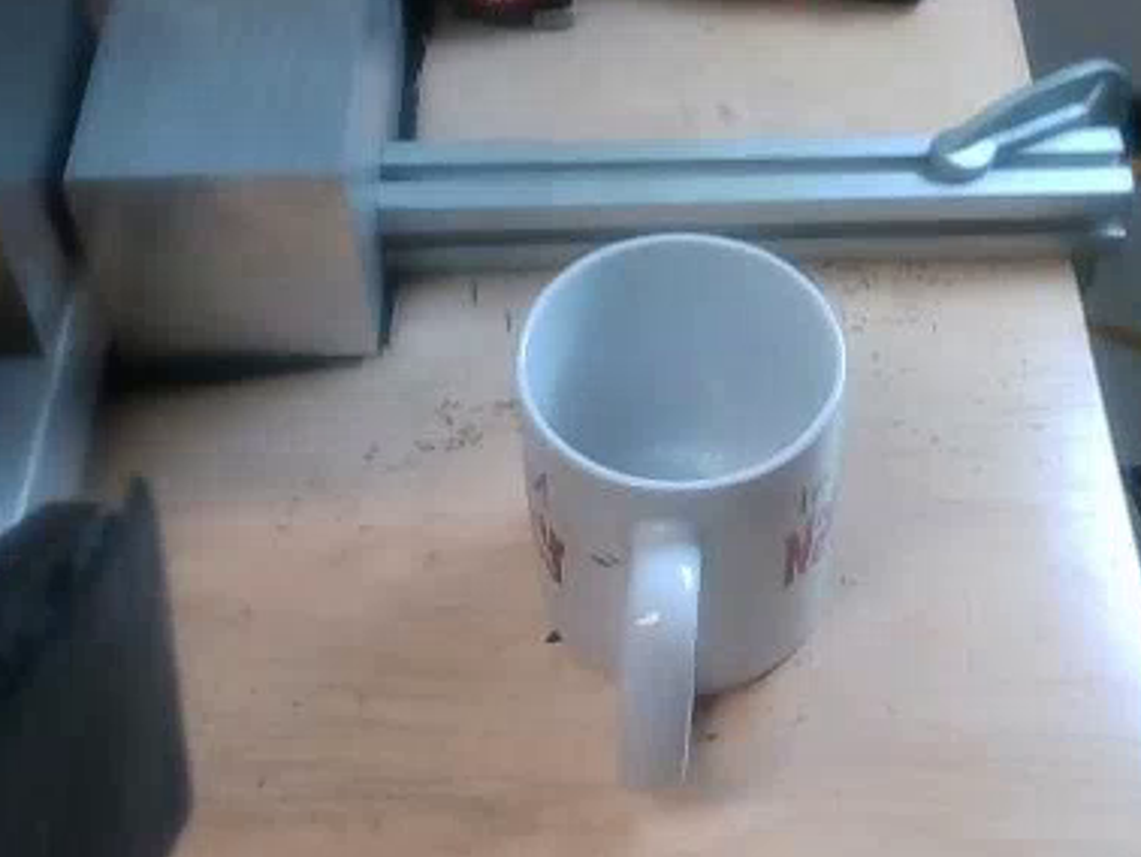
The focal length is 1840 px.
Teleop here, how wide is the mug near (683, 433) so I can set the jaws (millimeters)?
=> 76 millimeters
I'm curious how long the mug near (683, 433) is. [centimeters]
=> 13.6 centimeters
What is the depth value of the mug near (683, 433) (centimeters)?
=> 51.5 centimeters
